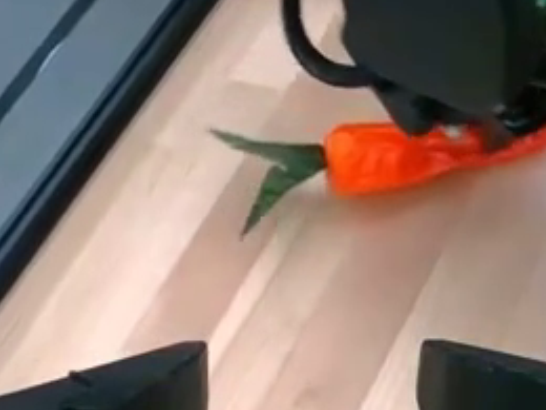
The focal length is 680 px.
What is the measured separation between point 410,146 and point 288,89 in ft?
0.438

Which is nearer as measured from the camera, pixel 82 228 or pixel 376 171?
pixel 376 171

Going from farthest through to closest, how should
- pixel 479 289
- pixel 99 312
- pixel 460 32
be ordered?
pixel 99 312
pixel 479 289
pixel 460 32

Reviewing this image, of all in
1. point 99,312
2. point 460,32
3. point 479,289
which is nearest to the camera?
point 460,32

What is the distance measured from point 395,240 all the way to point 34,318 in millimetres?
233

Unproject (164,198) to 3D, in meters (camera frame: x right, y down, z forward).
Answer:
(-0.073, -0.004, 0.455)

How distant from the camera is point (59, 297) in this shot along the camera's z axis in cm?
43.2

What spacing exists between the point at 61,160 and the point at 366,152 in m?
0.225

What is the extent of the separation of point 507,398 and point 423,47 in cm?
15.1

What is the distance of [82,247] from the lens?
45.2 centimetres

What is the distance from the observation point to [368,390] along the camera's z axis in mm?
343

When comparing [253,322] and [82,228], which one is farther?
[82,228]

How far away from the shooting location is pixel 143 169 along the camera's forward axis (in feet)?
1.565

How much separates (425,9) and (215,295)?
238mm

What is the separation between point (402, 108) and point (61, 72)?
1.667 m

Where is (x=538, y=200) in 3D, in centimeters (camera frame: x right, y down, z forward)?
(14.5, -0.2, 37.8)

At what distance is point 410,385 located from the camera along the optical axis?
1.112 ft

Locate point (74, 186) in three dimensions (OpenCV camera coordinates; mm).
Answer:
(-140, -13, 478)

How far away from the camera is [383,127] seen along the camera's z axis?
0.381m

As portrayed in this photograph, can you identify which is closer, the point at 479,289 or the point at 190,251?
the point at 479,289

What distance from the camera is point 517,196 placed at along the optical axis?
1.255 ft

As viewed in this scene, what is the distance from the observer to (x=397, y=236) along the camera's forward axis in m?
0.390

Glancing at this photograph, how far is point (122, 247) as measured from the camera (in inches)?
17.39
